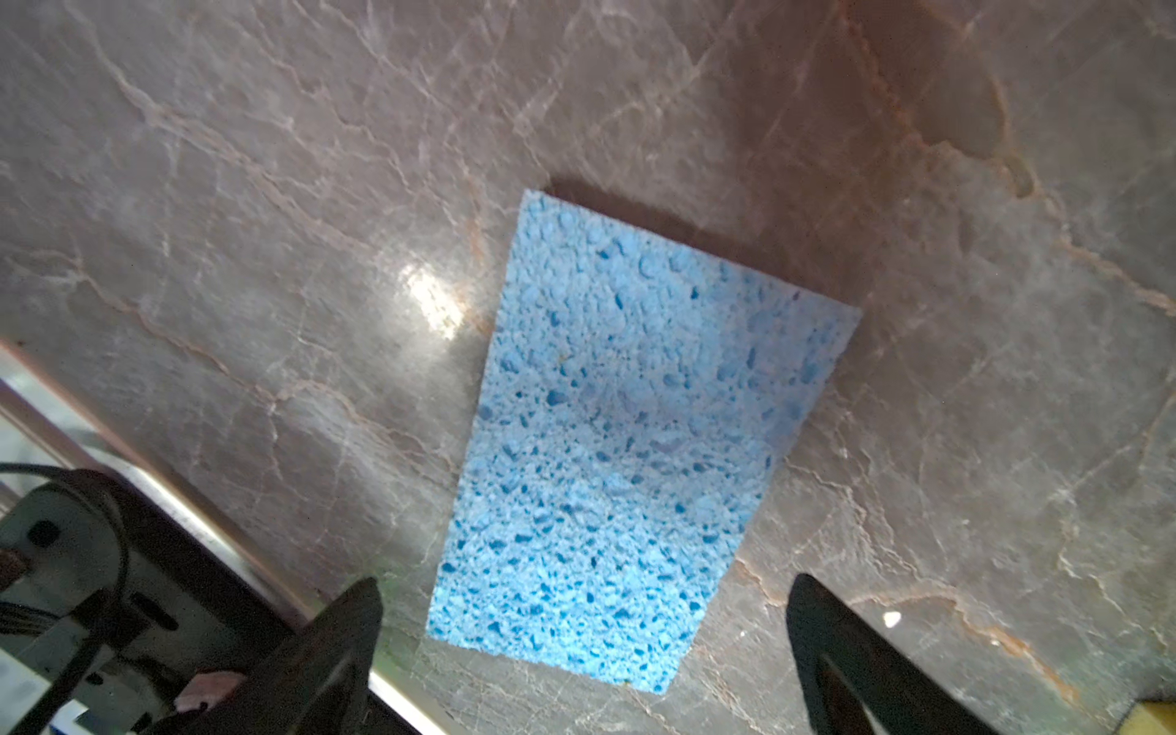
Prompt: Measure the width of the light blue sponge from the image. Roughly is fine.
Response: 3 in

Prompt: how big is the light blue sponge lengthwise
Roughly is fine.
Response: 5 in

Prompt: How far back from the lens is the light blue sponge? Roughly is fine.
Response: 4 in

